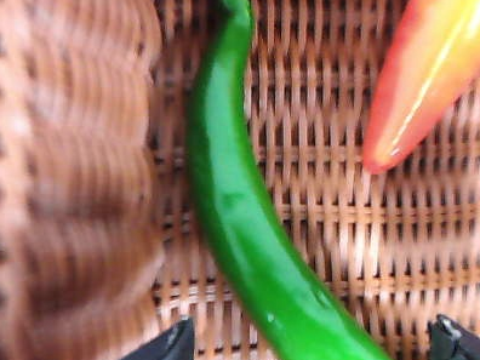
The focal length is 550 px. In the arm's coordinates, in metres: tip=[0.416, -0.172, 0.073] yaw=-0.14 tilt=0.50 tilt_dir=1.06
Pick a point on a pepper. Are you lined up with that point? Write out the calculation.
Pepper: at (283, 284)
Where the gripper would land: (299, 328)
Offset right in the picture ≈ -0.005 m
Offset up in the picture ≈ 0.011 m
Picture right, in the arm's axes = (cos(yaw), sin(yaw)) = (cos(-0.14), sin(-0.14)) = (0.990, -0.140)
Picture up, in the arm's axes = (-sin(yaw), cos(yaw)) = (0.140, 0.990)
Move = offset right × picture right + offset up × picture up = -0.005 × (0.990, -0.140) + 0.011 × (0.140, 0.990) = (-0.003, 0.012) m
Target = tip + move = (0.416, -0.172) + (-0.003, 0.012) = (0.413, -0.160) m
Length of the move = √((-0.003)² + 0.012²) = 0.012 m
Lined up (within 0.02 m)? 0.012 < 0.02, so yes
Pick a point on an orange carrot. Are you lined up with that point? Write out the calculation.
Orange carrot: at (451, 35)
Where the gripper would land: (299, 328)
Offset right in the picture ≈ 0.045 m
Offset up in the picture ≈ 0.086 m
Picture right, in the arm's axes = (cos(yaw), sin(yaw)) = (cos(-0.14), sin(-0.14)) = (0.990, -0.140)
Picture up, in the arm's axes = (-sin(yaw), cos(yaw)) = (0.140, 0.990)
Move = offset right × picture right + offset up × picture up = 0.045 × (0.990, -0.140) + 0.086 × (0.140, 0.990) = (0.057, 0.079) m
Target = tip + move = (0.416, -0.172) + (0.057, 0.079) = (0.473, -0.093) m
Length of the move = √(0.057² + 0.079²) = 0.097 m
Lined up (within 0.02 m)? 0.097 ≥ 0.02, so no
